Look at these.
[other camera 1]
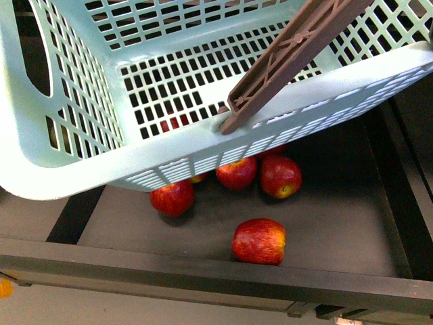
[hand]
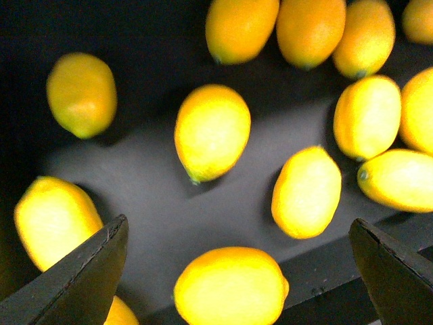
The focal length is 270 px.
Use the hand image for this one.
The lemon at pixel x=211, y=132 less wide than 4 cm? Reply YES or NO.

NO.

